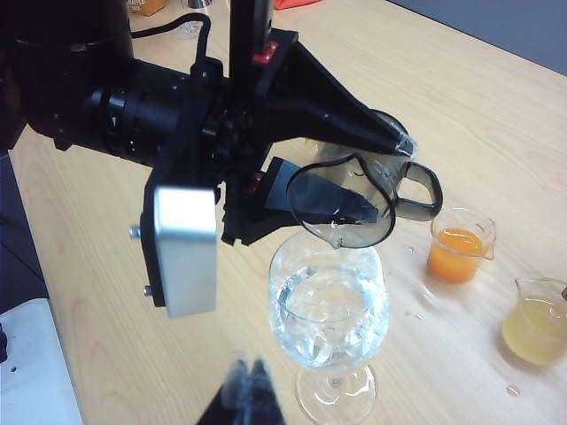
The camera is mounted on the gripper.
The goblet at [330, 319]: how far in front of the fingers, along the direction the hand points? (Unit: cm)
11 centimeters

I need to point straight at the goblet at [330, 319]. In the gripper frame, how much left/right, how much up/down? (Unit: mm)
31 millimeters right / 100 millimeters down

